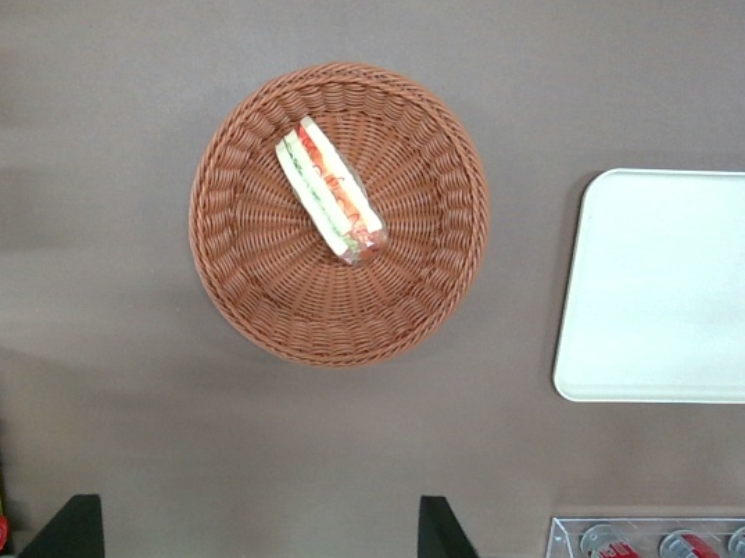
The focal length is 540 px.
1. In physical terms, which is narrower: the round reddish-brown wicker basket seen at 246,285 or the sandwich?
The sandwich
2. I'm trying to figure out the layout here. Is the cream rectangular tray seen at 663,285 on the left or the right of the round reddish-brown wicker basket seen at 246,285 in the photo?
Right
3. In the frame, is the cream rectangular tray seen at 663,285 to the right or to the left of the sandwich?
Right
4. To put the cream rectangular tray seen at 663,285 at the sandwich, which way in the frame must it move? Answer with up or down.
Up
